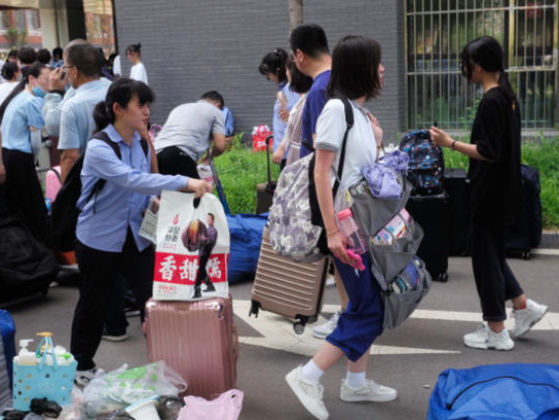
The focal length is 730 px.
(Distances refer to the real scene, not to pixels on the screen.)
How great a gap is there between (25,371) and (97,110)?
1.61 m

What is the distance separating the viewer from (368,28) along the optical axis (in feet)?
39.9

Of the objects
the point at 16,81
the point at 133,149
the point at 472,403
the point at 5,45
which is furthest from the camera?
the point at 5,45

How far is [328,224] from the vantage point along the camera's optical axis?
3.49 m

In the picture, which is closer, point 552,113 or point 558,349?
point 558,349

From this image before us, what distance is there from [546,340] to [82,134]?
11.4 ft

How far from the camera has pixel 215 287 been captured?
149 inches

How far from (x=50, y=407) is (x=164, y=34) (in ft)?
37.3

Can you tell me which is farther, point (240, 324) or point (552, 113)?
point (552, 113)

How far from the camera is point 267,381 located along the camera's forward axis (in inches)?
175

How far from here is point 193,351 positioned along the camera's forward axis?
380cm

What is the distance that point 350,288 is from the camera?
365 cm

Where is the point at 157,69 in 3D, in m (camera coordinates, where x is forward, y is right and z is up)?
(13.95, -2.28, 2.63)

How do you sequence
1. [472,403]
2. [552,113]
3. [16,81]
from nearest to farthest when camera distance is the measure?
[472,403] < [16,81] < [552,113]

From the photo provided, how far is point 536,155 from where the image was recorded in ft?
29.5

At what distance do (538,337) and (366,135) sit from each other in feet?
7.12

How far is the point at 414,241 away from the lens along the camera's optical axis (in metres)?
3.75

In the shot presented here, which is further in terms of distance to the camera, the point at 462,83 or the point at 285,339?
the point at 462,83

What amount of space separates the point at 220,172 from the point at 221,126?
12.1 feet

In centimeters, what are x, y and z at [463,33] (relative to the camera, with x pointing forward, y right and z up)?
(1181, 300, 287)

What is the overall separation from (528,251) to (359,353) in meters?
3.54

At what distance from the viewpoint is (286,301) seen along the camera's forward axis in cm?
503

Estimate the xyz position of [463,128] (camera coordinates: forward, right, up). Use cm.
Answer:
(1194, 303, 134)
